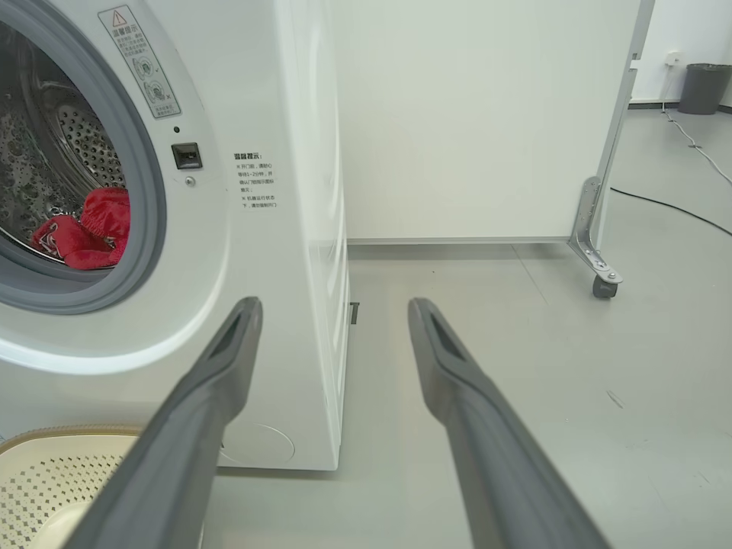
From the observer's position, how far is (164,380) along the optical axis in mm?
410

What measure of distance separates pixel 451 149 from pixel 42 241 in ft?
2.576

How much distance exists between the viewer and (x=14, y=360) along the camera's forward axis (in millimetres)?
394

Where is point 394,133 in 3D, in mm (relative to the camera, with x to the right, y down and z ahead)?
(57, -311, 865)

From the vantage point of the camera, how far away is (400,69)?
0.800 metres

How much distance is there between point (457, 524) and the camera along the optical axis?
1.585 ft

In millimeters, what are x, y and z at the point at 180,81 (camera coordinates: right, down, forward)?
(-138, -144, 272)

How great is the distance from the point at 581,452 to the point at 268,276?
54.7cm

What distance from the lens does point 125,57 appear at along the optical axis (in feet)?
0.866

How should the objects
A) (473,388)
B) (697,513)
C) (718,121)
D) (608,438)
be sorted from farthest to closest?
1. (718,121)
2. (608,438)
3. (697,513)
4. (473,388)

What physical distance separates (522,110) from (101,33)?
798mm

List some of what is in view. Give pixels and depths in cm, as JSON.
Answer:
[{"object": "grey bin", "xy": [705, 87], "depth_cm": 239.8}, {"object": "wheeled white panel", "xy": [481, 115], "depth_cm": 84.9}]

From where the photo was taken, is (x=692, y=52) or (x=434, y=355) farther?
(x=692, y=52)

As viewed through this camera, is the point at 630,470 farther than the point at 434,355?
Yes

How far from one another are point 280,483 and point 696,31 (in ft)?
10.755

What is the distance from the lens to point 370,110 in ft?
2.752

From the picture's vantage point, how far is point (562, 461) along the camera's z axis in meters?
0.570

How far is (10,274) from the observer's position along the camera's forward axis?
379 millimetres
